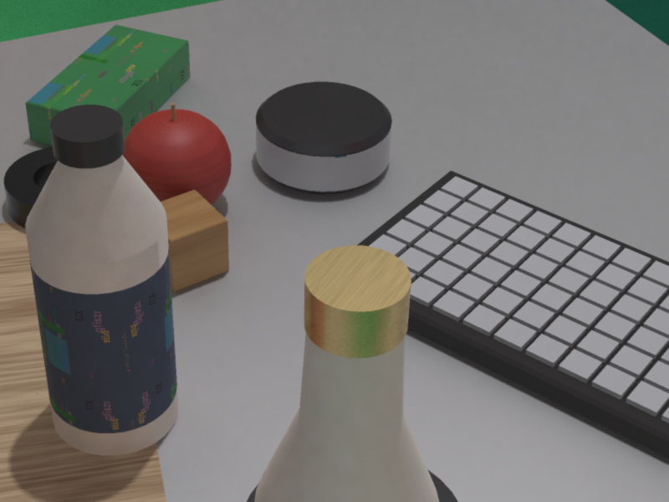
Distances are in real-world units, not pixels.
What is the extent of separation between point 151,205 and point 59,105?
0.28m

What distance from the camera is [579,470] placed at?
0.63 meters

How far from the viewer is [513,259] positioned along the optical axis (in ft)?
2.39

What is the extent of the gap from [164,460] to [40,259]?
122 millimetres

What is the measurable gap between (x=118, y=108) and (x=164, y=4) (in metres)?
1.67

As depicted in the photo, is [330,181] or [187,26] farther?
[187,26]

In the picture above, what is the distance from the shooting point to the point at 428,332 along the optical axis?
69.4 cm

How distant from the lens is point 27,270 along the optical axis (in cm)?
73.6

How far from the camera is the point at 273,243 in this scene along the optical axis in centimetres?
76.4

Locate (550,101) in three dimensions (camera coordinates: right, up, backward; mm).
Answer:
(149, 103, -901)

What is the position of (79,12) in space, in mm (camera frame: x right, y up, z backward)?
(-468, 439, -2407)

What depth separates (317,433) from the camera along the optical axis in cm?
38.9

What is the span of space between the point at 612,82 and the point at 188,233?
14.43 inches

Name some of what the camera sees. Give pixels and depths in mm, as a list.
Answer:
- box (114, 79): 851 mm
- bottle (103, 290): 564 mm

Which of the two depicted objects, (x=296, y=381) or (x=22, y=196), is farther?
(x=22, y=196)

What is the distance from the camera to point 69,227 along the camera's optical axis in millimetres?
553

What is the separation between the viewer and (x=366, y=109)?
2.687 feet

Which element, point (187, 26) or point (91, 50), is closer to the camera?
point (91, 50)
